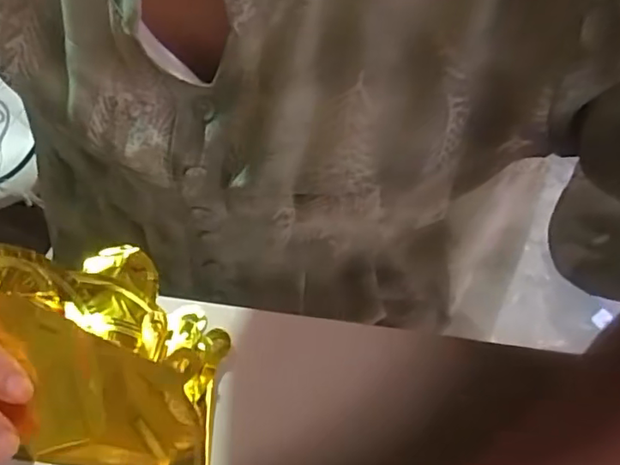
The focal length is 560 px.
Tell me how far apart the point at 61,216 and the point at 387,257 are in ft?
0.890

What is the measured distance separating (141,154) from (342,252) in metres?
0.136

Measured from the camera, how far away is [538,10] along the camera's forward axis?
0.206 m

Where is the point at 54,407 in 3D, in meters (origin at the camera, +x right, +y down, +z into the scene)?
(-0.113, 0.078, 0.238)

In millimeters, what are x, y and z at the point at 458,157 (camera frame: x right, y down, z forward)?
(67, -35, 266)

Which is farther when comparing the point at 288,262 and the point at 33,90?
the point at 288,262

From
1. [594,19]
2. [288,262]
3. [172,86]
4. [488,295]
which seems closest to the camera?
[594,19]

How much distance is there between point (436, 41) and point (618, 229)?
103 mm

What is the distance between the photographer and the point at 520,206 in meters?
0.430

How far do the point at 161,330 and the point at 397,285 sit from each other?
0.171 m

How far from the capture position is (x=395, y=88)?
0.751 ft

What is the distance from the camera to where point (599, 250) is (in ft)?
0.849

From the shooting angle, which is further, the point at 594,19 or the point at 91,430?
the point at 91,430

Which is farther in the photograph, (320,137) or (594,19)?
(320,137)

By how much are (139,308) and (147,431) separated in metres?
0.060

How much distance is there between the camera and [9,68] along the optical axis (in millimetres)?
254

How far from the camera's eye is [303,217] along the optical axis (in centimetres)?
30.5

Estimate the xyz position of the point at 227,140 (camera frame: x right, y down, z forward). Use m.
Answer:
(-0.041, -0.046, 0.270)

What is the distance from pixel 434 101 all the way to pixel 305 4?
0.216 feet

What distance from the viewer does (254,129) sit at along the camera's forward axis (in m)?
0.262

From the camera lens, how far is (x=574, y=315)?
4.065ft

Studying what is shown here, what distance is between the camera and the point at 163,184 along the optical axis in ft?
0.985

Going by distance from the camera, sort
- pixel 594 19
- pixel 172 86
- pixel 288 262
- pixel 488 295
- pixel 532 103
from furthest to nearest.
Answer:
pixel 488 295 → pixel 288 262 → pixel 172 86 → pixel 532 103 → pixel 594 19
